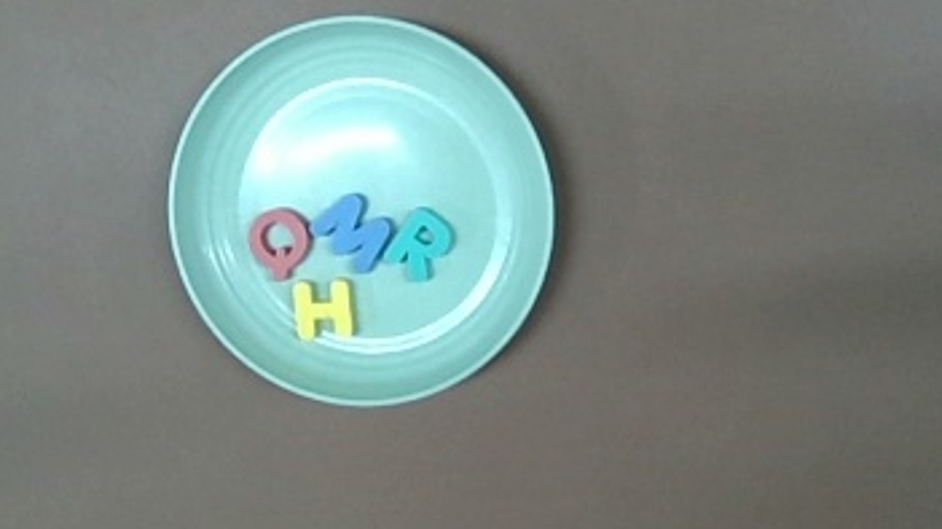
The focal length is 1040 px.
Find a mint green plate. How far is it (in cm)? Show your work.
Position in the image: (342, 106)
Endpoints: (362, 17), (362, 404)
Size in pixels = 404 − 17 = 387 px
True size ≈ 20.0 cm
Depth = focal length × true size ÷ size in pixels = 1040 × 20.0 ÷ 387 = 53.7 cm
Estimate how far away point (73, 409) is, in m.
0.591
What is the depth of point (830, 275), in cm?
53.3
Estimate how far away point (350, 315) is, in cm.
55.5
